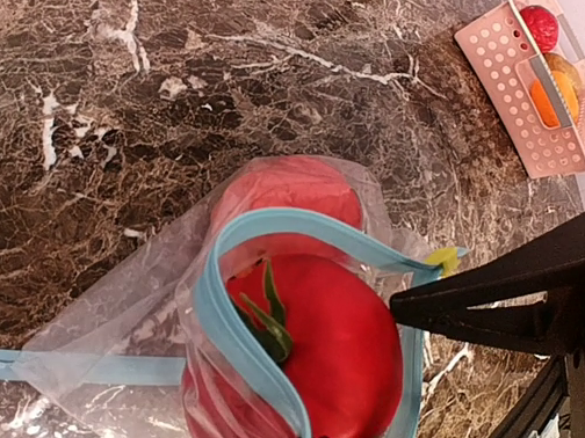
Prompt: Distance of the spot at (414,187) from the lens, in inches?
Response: 11.5 inches.

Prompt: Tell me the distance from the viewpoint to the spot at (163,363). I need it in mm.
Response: 173 millimeters.

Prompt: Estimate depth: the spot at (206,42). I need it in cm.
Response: 21.9 centimeters.

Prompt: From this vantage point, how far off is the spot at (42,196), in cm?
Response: 15.8 centimeters.

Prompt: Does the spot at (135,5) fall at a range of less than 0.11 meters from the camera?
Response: No.

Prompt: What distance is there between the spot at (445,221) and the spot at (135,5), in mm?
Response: 270 millimeters.

